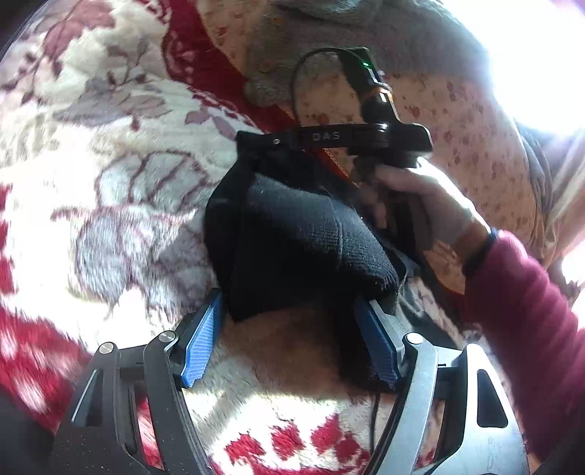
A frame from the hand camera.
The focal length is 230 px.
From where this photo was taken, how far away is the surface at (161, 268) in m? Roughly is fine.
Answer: 0.11
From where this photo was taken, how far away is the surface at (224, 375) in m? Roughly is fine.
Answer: 0.10
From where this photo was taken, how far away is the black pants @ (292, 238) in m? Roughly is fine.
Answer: 0.11
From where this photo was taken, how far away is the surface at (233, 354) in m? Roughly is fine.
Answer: 0.11
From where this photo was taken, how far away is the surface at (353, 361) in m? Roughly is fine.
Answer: 0.15
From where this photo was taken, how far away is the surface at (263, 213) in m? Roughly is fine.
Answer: 0.12
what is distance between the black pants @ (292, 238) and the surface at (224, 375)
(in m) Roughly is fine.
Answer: 0.08
